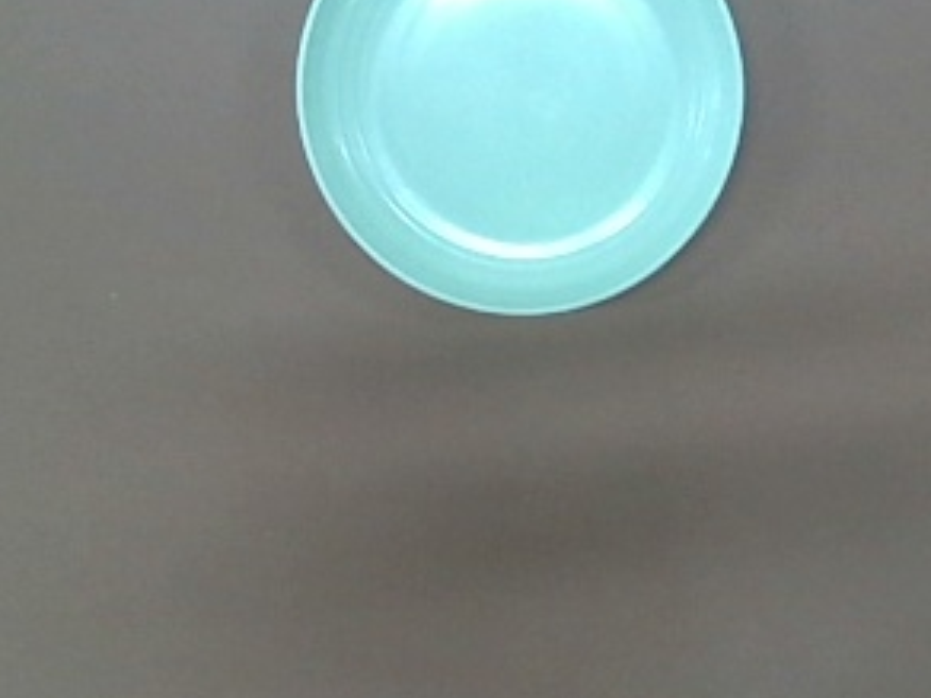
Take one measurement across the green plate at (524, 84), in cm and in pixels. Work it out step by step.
Actual span ≈ 19.6 cm
Edge pixels: (298, 90), (741, 90)
Span in pixels = 741 − 298 = 443 px
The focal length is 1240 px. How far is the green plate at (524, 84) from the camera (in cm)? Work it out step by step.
Depth = focal length × actual span ÷ span in pixels = 1240 × 19.6 ÷ 443 = 54.9 cm
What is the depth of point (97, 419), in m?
0.60
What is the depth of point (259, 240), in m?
0.58
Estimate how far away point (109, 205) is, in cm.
58.4
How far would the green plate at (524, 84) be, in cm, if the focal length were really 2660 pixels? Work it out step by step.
Depth = focal length × actual span ÷ span in pixels = 2660 × 19.6 ÷ 443 = 117.7 cm
